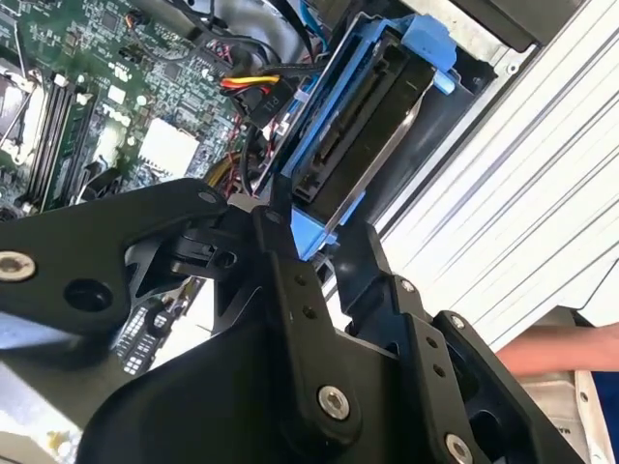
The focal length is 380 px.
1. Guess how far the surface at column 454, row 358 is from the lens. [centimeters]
approx. 10.6 centimeters
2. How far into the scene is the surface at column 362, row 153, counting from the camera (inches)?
approx. 6.2 inches
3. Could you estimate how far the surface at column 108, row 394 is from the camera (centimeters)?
approx. 6.2 centimeters
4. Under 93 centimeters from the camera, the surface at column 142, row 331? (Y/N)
Y
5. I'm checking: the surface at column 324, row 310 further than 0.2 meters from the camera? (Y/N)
N
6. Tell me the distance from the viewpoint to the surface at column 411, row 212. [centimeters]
approx. 39.7 centimeters
